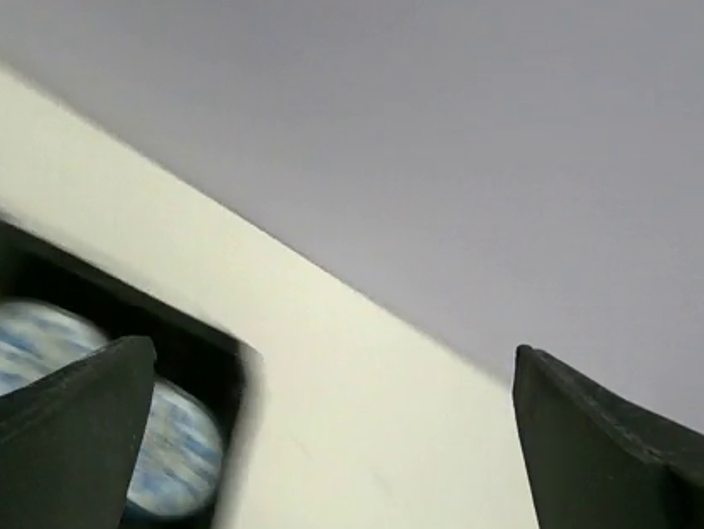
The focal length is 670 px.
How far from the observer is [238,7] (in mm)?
365

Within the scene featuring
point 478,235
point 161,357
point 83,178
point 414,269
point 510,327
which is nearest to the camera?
point 161,357

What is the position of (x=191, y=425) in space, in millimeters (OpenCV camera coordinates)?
(-83, 83, 342)

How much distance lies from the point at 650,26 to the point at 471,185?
0.149 m

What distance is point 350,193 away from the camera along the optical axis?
0.475 meters

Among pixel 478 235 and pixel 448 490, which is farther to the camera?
pixel 448 490

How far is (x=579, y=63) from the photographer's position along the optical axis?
0.359 metres

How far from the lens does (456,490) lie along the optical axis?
0.569 m

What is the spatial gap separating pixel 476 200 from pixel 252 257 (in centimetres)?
17.3

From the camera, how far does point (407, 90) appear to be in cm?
39.3

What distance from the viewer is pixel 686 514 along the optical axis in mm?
70

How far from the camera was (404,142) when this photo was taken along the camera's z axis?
42.7cm

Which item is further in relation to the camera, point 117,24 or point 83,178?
point 83,178

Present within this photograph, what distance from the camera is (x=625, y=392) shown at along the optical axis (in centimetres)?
65.3

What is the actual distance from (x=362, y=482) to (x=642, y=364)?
0.946 feet

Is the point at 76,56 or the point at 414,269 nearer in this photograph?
the point at 76,56

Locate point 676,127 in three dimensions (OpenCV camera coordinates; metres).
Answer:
(0.188, -0.079, 0.383)

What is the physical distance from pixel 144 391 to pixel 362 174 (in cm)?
32.7

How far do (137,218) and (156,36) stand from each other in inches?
4.83

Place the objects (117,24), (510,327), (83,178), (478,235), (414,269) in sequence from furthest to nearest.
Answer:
(510,327) → (414,269) → (478,235) → (83,178) → (117,24)

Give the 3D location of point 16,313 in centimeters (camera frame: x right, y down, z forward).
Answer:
(-15.4, 2.3, 30.4)

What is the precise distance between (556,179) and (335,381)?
224 millimetres

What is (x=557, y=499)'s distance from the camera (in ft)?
0.376
